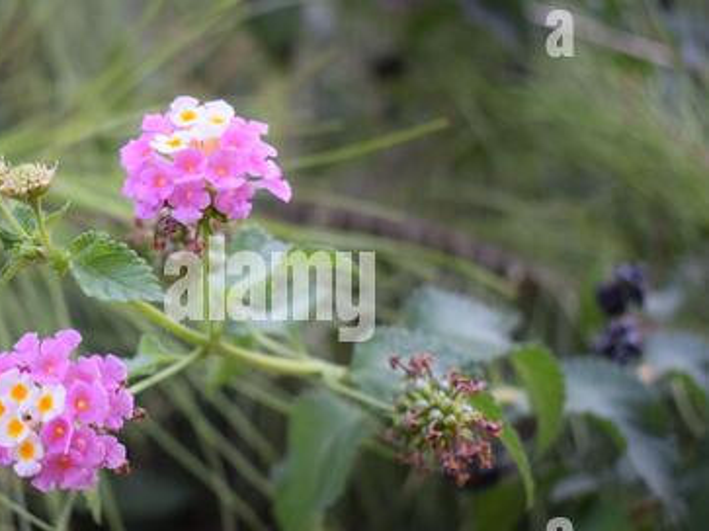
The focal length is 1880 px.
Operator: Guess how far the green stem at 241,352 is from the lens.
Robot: About 42.0 cm
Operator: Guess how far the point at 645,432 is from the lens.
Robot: About 47.7 cm
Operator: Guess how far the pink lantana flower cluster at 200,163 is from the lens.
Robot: About 37.7 cm
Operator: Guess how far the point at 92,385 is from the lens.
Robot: About 36.9 cm
